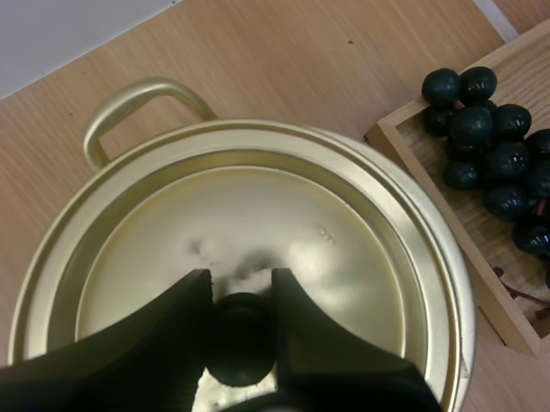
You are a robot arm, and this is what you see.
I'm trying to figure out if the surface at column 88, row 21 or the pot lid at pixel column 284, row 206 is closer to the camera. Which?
pot lid at pixel column 284, row 206
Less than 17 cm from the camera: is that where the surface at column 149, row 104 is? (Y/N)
N
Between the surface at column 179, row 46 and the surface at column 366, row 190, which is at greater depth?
surface at column 179, row 46
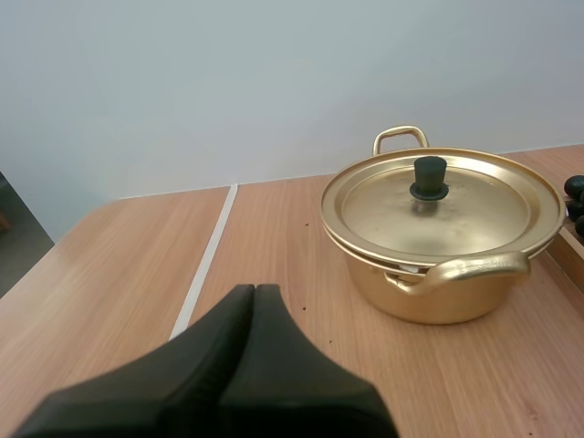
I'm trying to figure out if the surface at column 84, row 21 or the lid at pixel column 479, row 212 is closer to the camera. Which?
lid at pixel column 479, row 212
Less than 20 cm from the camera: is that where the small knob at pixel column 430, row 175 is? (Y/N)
N
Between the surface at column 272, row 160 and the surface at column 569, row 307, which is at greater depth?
surface at column 272, row 160
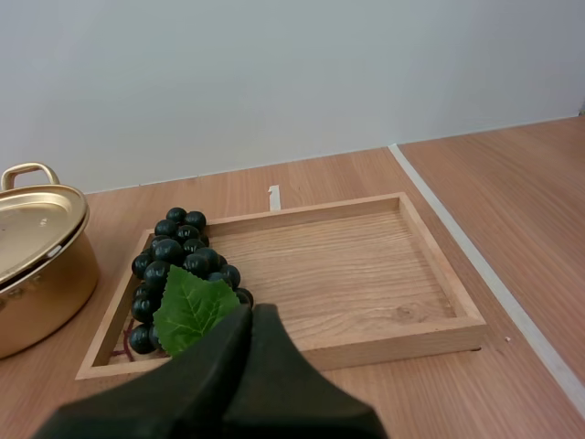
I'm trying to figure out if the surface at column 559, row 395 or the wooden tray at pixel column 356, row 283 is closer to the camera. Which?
surface at column 559, row 395
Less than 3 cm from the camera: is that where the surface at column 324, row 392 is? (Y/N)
N
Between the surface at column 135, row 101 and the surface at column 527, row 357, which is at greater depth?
surface at column 135, row 101
